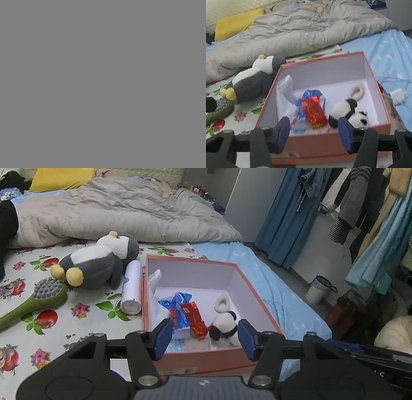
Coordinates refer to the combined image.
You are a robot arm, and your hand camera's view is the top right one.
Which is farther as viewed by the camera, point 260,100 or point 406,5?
point 406,5

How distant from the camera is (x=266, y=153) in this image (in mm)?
69

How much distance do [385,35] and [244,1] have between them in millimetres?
1707

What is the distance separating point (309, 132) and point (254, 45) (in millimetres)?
661

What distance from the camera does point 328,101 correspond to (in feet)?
1.884

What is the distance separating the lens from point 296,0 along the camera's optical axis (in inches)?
75.34

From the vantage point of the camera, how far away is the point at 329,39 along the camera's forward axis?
885 mm

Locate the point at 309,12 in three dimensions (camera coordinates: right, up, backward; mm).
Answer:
(-1, 534, -1219)

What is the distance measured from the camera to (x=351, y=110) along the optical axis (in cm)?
43.1

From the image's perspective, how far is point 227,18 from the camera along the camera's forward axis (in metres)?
1.836

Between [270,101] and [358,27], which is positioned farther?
[358,27]

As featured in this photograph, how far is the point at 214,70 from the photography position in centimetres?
91.3

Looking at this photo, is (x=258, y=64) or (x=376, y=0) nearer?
(x=258, y=64)

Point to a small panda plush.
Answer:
(346, 113)

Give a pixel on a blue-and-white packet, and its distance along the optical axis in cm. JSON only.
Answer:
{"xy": [310, 94], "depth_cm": 53.4}

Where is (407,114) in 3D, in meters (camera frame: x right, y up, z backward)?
(0.275, -0.087, -0.422)

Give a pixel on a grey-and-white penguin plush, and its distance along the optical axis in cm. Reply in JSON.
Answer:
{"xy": [255, 79], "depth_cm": 64.4}

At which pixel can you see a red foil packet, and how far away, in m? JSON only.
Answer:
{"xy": [314, 113], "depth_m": 0.464}

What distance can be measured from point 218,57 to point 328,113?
769mm

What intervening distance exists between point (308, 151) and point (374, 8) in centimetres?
183.2

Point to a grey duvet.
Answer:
(311,28)

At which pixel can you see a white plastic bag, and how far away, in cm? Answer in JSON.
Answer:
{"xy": [285, 89], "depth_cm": 56.5}

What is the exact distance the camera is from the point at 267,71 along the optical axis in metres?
0.696
